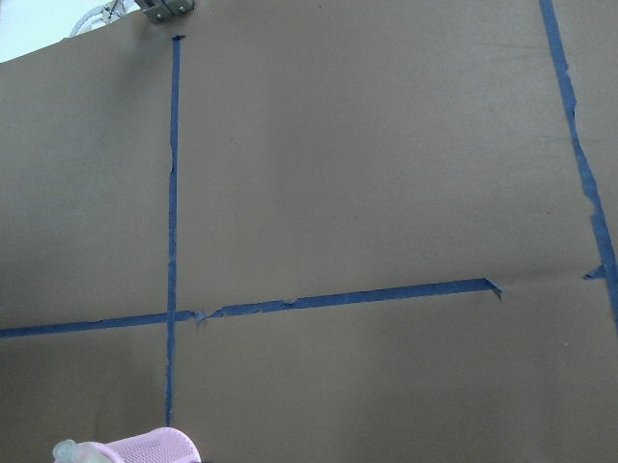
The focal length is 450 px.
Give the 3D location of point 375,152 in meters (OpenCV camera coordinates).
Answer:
(0.062, -0.074, 0.428)

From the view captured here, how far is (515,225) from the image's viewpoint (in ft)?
1.217

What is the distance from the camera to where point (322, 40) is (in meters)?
0.480

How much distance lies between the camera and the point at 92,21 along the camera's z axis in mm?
761

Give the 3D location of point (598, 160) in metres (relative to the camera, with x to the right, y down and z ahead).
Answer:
(0.234, -0.056, 0.361)

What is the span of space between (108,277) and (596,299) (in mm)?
471

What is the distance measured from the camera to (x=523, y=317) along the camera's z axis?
1.156ft

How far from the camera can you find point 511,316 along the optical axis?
0.355 meters

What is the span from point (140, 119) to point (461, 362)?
0.444 metres

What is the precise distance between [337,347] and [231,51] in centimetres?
35.5

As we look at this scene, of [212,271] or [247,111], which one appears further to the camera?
[247,111]

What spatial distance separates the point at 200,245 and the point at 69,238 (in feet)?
0.605

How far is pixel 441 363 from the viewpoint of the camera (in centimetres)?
36.4

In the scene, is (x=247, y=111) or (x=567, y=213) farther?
(x=247, y=111)

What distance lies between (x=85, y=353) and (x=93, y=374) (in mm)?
26

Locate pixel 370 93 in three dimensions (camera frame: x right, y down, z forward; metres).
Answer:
(0.060, -0.137, 0.445)

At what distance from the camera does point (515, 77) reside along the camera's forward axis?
40.1cm

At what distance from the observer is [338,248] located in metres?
0.418

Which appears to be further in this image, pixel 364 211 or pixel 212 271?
pixel 212 271

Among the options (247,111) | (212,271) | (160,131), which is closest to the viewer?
(212,271)

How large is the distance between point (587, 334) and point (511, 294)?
2.33 inches

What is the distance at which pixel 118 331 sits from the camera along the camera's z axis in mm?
477

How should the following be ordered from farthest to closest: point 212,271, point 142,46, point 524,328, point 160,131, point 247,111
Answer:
point 142,46
point 160,131
point 247,111
point 212,271
point 524,328
